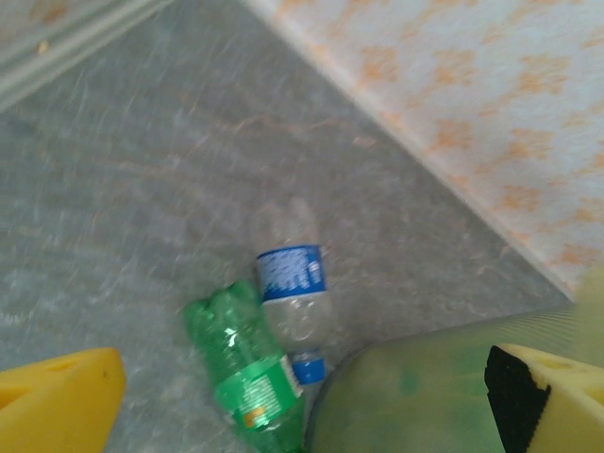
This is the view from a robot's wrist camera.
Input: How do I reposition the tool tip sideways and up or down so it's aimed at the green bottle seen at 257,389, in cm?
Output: left 3.1 centimetres, down 14.4 centimetres
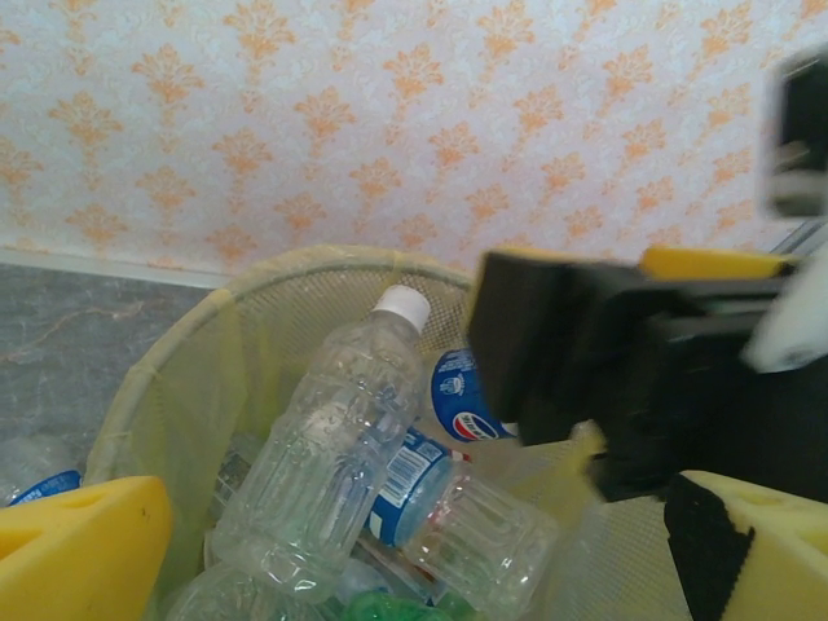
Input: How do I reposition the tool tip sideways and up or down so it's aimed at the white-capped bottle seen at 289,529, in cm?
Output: left 5.4 centimetres, down 10.8 centimetres
